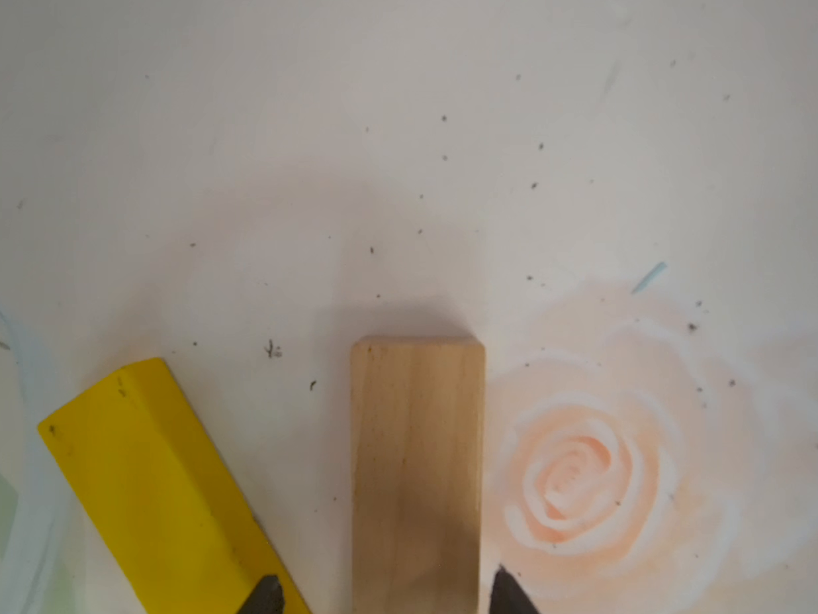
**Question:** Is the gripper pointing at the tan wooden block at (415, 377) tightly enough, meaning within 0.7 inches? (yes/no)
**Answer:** No.

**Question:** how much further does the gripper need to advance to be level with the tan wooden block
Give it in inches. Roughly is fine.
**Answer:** 1 inch.

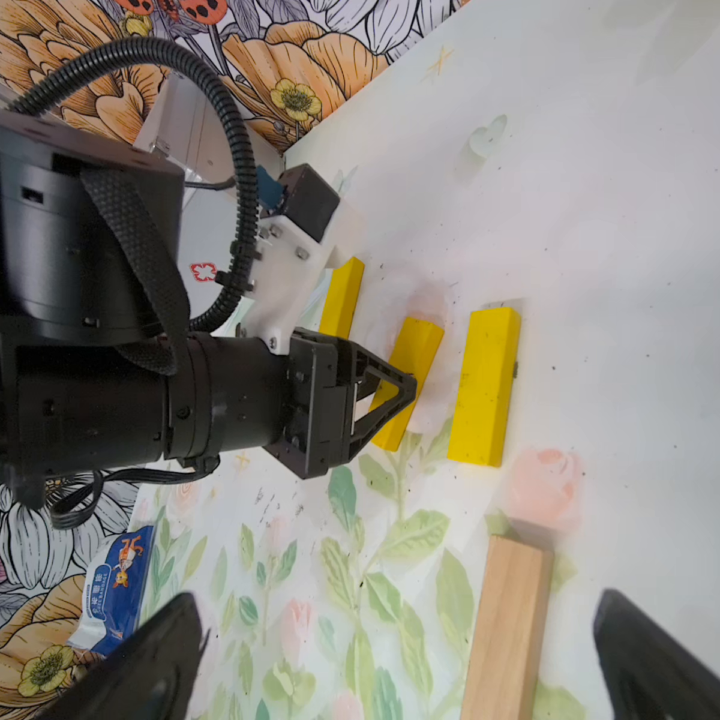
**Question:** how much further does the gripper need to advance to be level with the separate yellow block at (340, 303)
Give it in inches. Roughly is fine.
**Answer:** 12 inches.

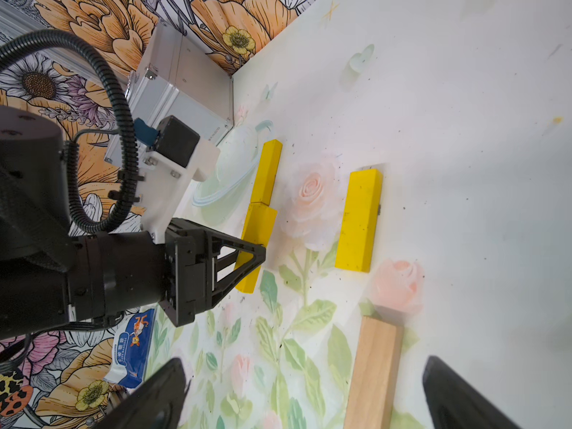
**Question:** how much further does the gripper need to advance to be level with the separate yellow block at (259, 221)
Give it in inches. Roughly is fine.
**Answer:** 8 inches.

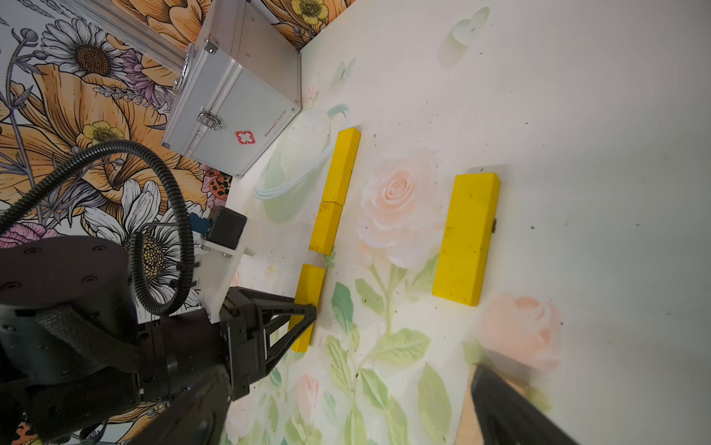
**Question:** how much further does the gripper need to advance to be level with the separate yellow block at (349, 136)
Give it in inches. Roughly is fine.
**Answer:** 11 inches.

